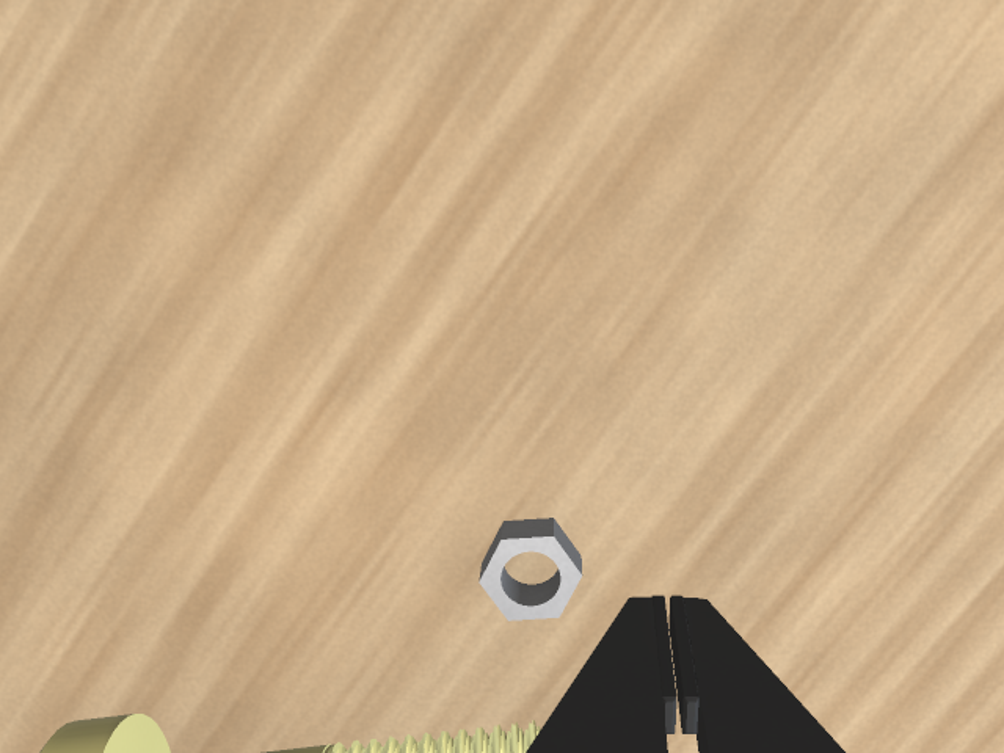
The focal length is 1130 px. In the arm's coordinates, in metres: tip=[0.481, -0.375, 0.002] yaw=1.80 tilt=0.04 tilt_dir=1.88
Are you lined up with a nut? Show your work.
Nut: at (529, 595)
Spot straight below the gripper: (647, 511)
Offset right in the image ≈ -0.017 m
Offset up in the image ≈ -0.012 m
Image right, in the arm's axes = (cos(yaw), sin(yaw)) = (cos(1.80), sin(1.80)) = (-0.227, 0.974)
Image up, in the arm's axes = (-sin(yaw), cos(yaw)) = (-0.974, -0.227)
Move = offset right × image right + offset up × image up = -0.017 × (-0.227, 0.974) + (-0.012) × (-0.974, -0.227) = (0.016, -0.014) m
New position = tip + move = (0.481, -0.375) + (0.016, -0.014) = (0.497, -0.389) m
Distance to move = √(0.016² + (-0.014)²) = 0.021 m
Lined up (within 0.02 m)? 0.021 ≥ 0.02, so no
